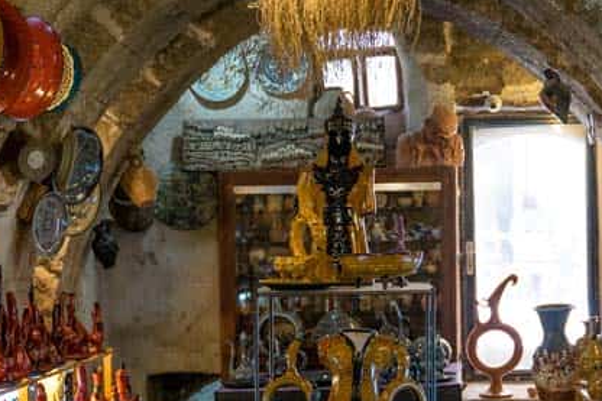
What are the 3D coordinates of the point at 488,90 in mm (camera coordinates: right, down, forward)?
(1442, -843, 10317)

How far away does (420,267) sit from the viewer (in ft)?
31.7

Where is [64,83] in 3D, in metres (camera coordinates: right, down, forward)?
(-0.98, -0.48, 5.62)

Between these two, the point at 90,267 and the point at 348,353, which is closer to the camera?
the point at 348,353

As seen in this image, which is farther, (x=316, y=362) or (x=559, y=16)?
(x=316, y=362)

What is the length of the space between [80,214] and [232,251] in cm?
207

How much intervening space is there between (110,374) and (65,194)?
4.99 ft

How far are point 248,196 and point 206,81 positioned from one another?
100 centimetres

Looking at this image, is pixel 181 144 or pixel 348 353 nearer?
pixel 348 353

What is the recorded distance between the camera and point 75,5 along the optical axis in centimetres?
592

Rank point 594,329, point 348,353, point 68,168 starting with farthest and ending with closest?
1. point 594,329
2. point 68,168
3. point 348,353

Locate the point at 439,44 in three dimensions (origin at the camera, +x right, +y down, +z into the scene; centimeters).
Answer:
(106, -119, 1033)

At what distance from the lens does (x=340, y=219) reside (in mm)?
5319

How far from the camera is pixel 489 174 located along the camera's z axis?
10402mm

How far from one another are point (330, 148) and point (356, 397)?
1.01m

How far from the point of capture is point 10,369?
6354 millimetres

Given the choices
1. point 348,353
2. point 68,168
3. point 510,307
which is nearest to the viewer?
point 348,353

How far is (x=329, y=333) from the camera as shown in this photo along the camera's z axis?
655 cm

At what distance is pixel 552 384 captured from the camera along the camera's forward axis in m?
8.60

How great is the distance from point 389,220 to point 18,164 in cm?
371

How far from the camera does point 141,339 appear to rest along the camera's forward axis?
1009 centimetres

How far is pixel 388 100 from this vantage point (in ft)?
33.7

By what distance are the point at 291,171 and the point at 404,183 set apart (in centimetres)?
83
